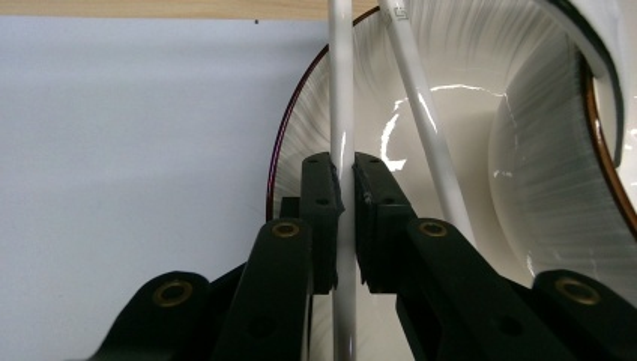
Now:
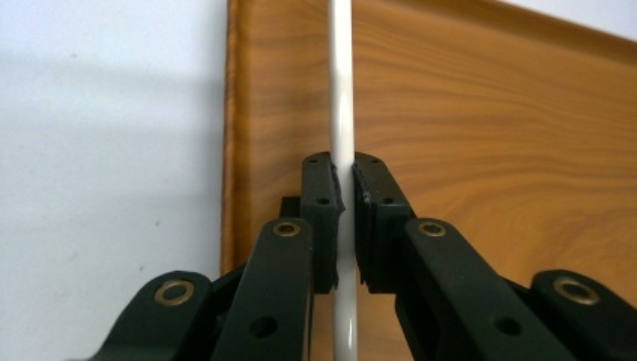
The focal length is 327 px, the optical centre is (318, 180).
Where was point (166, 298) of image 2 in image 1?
on the gripper
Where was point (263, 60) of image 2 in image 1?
out of view
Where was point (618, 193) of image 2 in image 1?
out of view
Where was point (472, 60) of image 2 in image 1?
out of view
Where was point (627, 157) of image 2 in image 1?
out of view
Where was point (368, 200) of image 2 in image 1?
on the gripper
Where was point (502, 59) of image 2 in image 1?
out of view
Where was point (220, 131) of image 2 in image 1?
out of view
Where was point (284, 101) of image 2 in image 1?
out of view
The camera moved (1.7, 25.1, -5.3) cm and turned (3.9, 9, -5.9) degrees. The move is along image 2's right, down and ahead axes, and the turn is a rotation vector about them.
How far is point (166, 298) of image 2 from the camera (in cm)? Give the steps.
Same point in image 1: it moves with the camera, so can't triangulate
Estimated depth ~ 5.9 cm
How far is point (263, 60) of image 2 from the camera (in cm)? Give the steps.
Same point in image 1: out of view, so can't triangulate
Estimated depth ~ 12.1 cm
